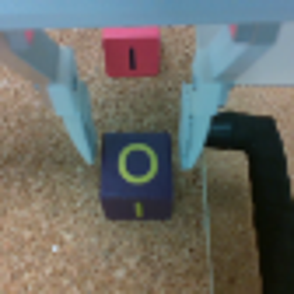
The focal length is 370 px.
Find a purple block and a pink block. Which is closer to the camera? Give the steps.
Purple block: pixel (138, 183), depth ≈ 16.8 cm
Pink block: pixel (134, 50), depth ≈ 22.5 cm
Compare the depths: 16.8 < 22.5
Answer: purple block
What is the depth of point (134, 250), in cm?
19.0
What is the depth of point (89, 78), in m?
0.245
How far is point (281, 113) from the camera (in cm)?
48.8
